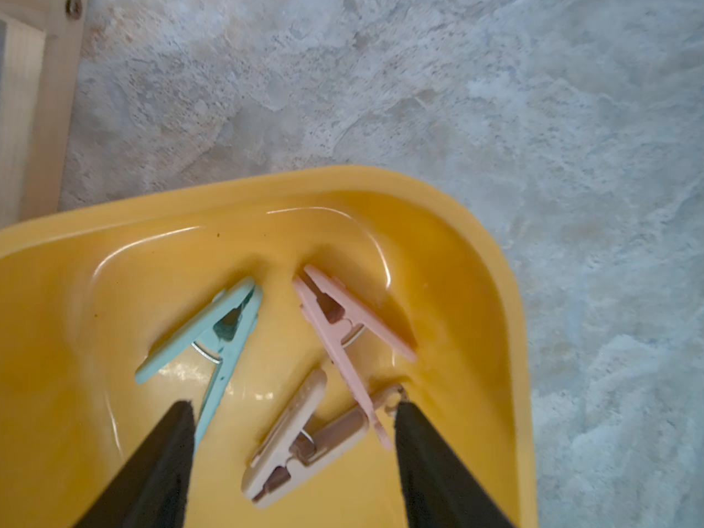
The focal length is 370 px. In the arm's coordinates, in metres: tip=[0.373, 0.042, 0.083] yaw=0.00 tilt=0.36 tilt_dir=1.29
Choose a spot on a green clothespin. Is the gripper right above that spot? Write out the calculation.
Green clothespin: at (218, 337)
Spot straight below the gripper: (285, 312)
Gap right in the picture ≈ -0.028 m
Gap up in the picture ≈ -0.003 m
Picture right, in the arm's axes = (cos(yaw), sin(yaw)) = (cos(0.00), sin(0.00)) = (1.000, 0.000)
Picture up, in the arm's axes = (-sin(yaw), cos(yaw)) = (0.000, 1.000)
Move = gap right × picture right + gap up × picture up = -0.028 × (1.000, 0.000) + (-0.003) × (0.000, 1.000) = (-0.028, -0.003) m
Goal = tip + move = (0.373, 0.042) + (-0.028, -0.003) = (0.345, 0.039) m
Length of the move = √((-0.028)² + (-0.003)²) = 0.028 m
Lined up (within 0.02 m)? 0.028 ≥ 0.02, so no
